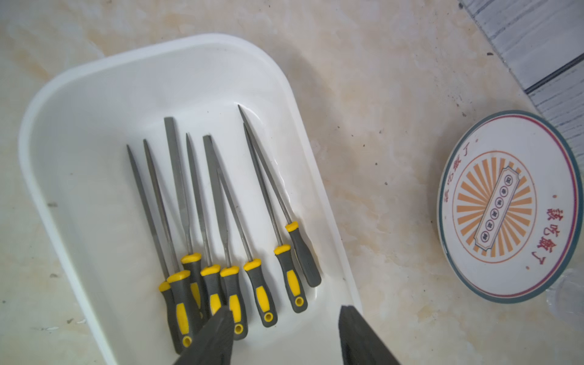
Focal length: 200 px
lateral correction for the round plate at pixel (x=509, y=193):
right
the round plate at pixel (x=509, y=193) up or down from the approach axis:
down
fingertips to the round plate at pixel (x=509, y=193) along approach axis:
6.0 in
